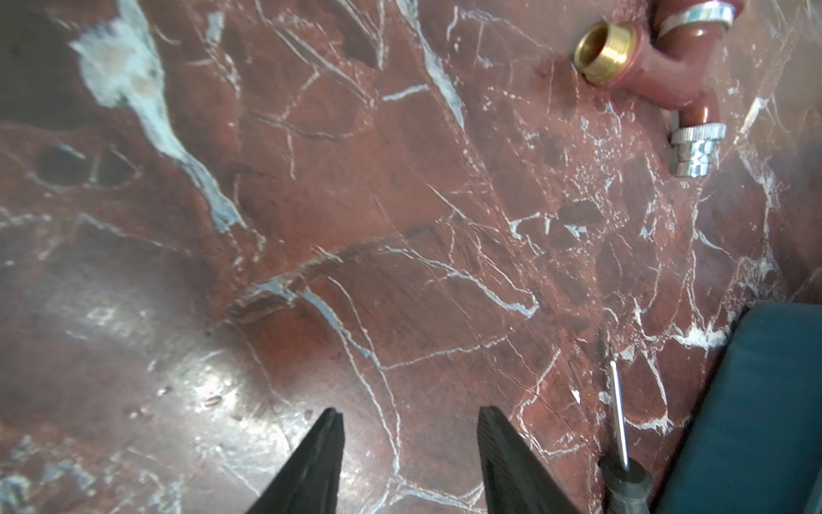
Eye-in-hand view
As viewed by the camera, the screwdriver at (x=626, y=477) sits, relative to the gripper fingers, on the right.
To line up with the gripper, the brown tap fitting at (x=617, y=59) must be moved to the left in this image.
In image terms, the vertical direction the screwdriver at (x=626, y=477) must move to reach the brown tap fitting at (x=617, y=59) is up.
